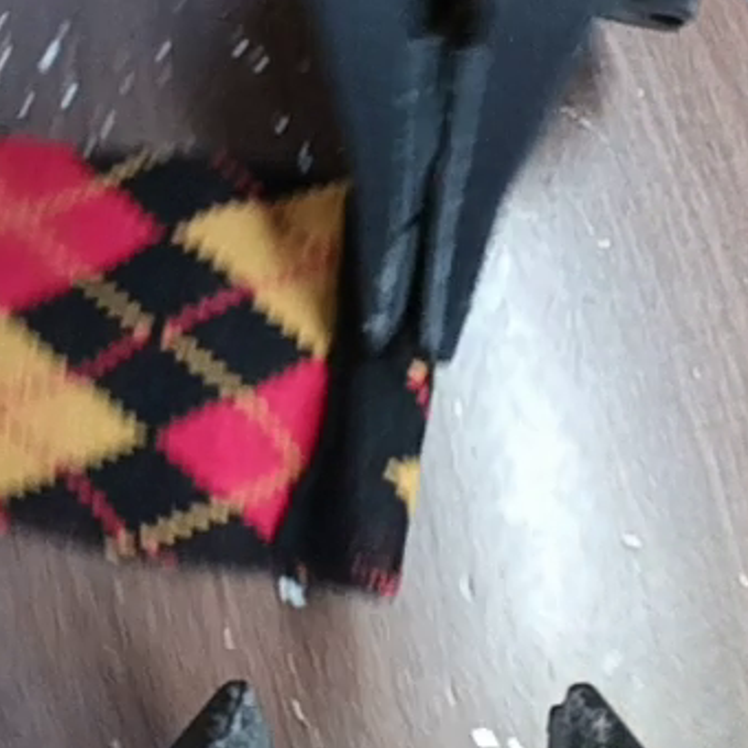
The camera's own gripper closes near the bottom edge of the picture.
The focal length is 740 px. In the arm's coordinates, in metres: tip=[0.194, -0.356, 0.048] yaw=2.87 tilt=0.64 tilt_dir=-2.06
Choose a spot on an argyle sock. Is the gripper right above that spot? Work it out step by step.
Argyle sock: pixel (16, 326)
Where the gripper would land: (373, 654)
Gap right in the image ~ -0.069 m
Gap up in the image ~ 0.060 m
Image right, in the arm's axes = (cos(yaw), sin(yaw)) = (cos(2.87), sin(2.87)) = (-0.963, 0.268)
Image up, in the arm's axes = (-sin(yaw), cos(yaw)) = (-0.268, -0.963)
Move = gap right * image right + gap up * image up = -0.069 * (-0.963, 0.268) + 0.060 * (-0.268, -0.963) = (0.050, -0.076) m
Goal = tip + move = (0.194, -0.356) + (0.050, -0.076) = (0.244, -0.432) m
Distance to move = sqrt(0.050**2 + (-0.076)**2) = 0.091 m
Lined up (within 0.02 m)? 0.091 >= 0.02, so no
